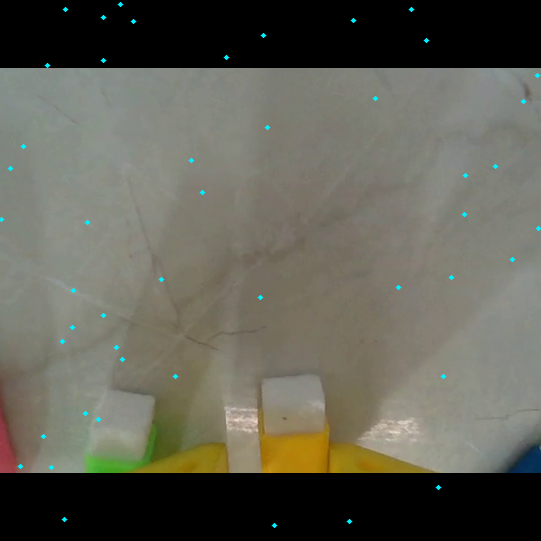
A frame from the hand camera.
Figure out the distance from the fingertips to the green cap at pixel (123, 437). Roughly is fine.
32 mm.

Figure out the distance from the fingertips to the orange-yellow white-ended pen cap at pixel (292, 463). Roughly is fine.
10 mm.

